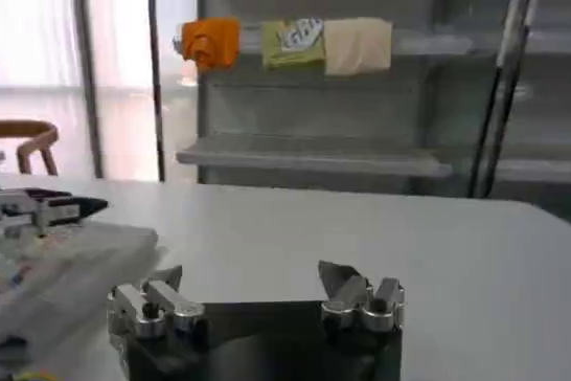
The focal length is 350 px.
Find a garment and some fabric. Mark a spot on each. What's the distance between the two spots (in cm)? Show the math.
Garment: at (293, 46), depth ~ 105.1 cm
Fabric: at (358, 38), depth ~ 102.3 cm
Offset across the image ~ 19.0 cm
Depth offset = 105.1 - 102.3 = 2.8 cm
Straight-line distance = sqrt(offset across the image**2 + depth offset**2) = sqrt(19.0**2 + 2.8**2) = 19.2 cm
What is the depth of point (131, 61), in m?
1.785
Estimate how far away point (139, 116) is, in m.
1.868
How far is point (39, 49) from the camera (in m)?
1.868
